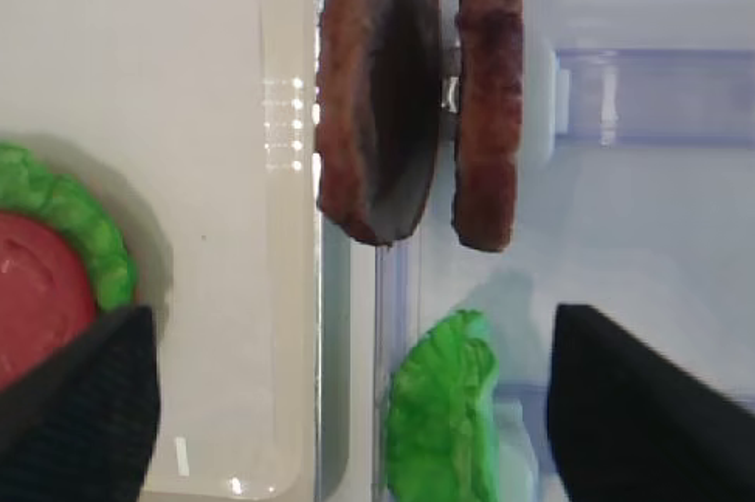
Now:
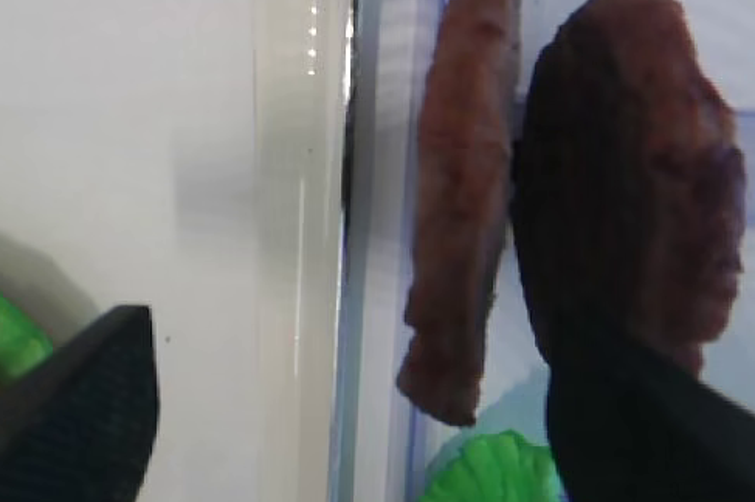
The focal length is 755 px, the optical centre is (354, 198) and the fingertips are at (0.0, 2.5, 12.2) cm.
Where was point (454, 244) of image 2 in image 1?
[334, 86]
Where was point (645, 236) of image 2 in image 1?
[461, 78]
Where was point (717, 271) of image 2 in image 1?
[501, 94]
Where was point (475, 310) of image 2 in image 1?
[353, 134]
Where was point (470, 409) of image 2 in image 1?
[365, 215]
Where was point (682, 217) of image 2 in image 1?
[476, 57]
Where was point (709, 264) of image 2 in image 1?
[494, 88]
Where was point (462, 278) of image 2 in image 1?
[340, 110]
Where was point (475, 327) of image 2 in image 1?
[355, 147]
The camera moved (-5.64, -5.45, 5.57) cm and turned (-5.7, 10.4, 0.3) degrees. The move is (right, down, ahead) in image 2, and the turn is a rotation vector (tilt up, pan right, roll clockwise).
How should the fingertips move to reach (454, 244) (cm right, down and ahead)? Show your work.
In image 1: (334, 86)
Lens distortion: small
With the camera's turn undone = (334, 86) rotated by (5.7, -10.4, -0.3) degrees = (192, 5)
Shift in x = 192 − 454 = -262 px
Pixels from centre = 192 − 354 = -162 px
Depth = (focal length × move right − pixels from centre × move ahead) ÷ shift = (755 × (-5.64) − (-162) × 5.57) ÷ (-262) = (-4258.2 − (-902.34)) ÷ (-262) = -3355.86 ÷ (-262) = 12.8 cm
Right of the camera = (x − centre x) × depth ÷ focal length = (454 − 354) × 12.8 ÷ 755 = 1.7 cm
Down from the camera = (y − centre y) × depth ÷ focal length = (244 − 198) × 12.8 ÷ 755 = 0.8 cm
From the fingertips = (right, down, depth) − fingertips = (1.7, 0.8, 12.8) − (0.0, 2.5, 12.2) = (1.7, -1.7, 0.6) cm
If I closed now, would that point be between the fingertips? maybe
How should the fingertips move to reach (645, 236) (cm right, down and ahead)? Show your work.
In image 1: (461, 78)
Lens distortion: small
With the camera's turn undone = (461, 78) rotated by (5.7, -10.4, -0.3) degrees = (323, 1)
Shift in x = 323 − 645 = -322 px
Pixels from centre = 323 − 354 = -31 px
Depth = (focal length × move right − pixels from centre × move ahead) ÷ shift = (755 × (-5.64) − (-31) × 5.57) ÷ (-322) = (-4258.2 − (-172.67)) ÷ (-322) = -4085.53 ÷ (-322) = 12.7 cm
Right of the camera = (x − centre x) × depth ÷ focal length = (645 − 354) × 12.7 ÷ 755 = 4.9 cm
Down from the camera = (y − centre y) × depth ÷ focal length = (236 − 198) × 12.7 ÷ 755 = 0.6 cm
From the fingertips = (right, down, depth) − fingertips = (4.9, 0.6, 12.7) − (0.0, 2.5, 12.2) = (4.9, -1.9, 0.5) cm
If I closed now, would that point be between the fingertips? maybe
